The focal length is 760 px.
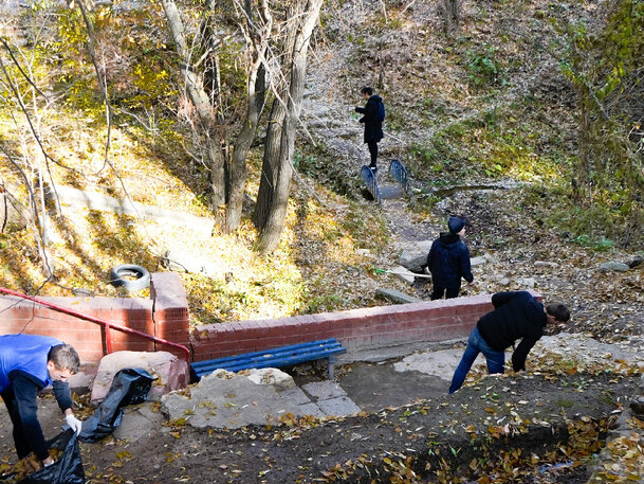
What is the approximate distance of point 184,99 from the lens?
12.3 m

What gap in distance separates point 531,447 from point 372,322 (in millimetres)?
3276

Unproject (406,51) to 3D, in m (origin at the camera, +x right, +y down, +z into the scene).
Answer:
(2.36, -5.42, 22.49)

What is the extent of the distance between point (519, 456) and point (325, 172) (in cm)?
1109

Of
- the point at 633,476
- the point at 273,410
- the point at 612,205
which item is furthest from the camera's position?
the point at 612,205

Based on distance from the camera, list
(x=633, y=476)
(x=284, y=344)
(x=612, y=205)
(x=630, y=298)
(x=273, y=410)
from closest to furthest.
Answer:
(x=633, y=476)
(x=273, y=410)
(x=284, y=344)
(x=630, y=298)
(x=612, y=205)

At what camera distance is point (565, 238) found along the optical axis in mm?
14793

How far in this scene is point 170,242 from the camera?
40.0 ft

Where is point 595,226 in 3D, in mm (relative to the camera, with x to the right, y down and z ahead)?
(4971, -272, 14672)

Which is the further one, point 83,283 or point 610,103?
point 610,103

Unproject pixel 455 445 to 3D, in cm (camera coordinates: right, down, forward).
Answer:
(112, 173, 657)

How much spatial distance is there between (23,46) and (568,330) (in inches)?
395

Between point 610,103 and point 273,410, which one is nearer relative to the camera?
point 273,410

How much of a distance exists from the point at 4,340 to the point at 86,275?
578 centimetres

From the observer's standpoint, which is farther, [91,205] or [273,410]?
[91,205]

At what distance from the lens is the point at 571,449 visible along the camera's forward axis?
6.93 meters

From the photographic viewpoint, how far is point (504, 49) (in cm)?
2328

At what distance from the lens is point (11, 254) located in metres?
10.4

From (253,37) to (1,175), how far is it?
4.38 meters

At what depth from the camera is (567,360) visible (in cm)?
882

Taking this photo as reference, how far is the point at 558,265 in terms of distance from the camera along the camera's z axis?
1352 cm

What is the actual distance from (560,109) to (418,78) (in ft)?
12.7

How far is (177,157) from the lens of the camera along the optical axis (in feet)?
47.9
